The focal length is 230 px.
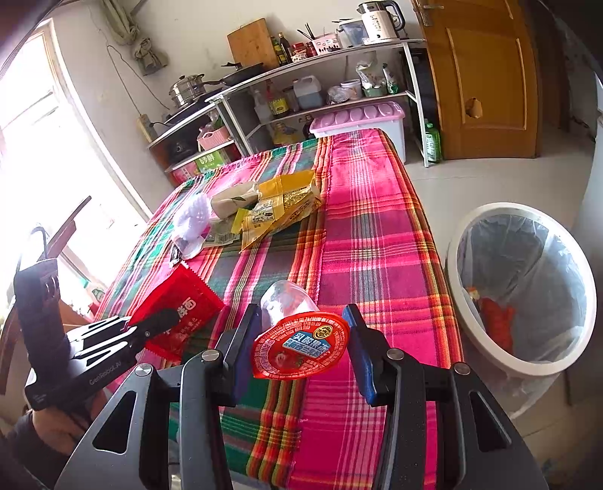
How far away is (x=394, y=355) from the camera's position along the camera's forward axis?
2.97 inches

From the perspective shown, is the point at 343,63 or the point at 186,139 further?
the point at 186,139

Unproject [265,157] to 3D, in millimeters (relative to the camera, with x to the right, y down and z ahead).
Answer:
(-82, -225, 508)

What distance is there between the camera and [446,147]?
104.3 centimetres

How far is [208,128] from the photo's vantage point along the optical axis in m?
1.212

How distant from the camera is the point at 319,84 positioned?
1.165 m

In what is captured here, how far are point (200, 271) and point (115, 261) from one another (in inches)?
95.70

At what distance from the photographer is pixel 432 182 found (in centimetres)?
102.9

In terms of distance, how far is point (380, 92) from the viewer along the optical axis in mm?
1070

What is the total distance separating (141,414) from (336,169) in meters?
0.368

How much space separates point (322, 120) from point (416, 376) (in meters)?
1.419

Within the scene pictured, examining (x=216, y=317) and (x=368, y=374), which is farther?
(x=216, y=317)

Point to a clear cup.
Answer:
(290, 320)

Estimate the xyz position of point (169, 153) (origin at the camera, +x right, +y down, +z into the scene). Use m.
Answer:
(-0.985, -0.758, 1.433)

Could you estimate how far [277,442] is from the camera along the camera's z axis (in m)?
0.124

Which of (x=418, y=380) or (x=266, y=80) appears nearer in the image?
(x=418, y=380)

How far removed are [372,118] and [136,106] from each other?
159.0cm

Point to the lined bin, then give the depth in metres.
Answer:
(470, 339), 0.165 metres

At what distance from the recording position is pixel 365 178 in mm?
307
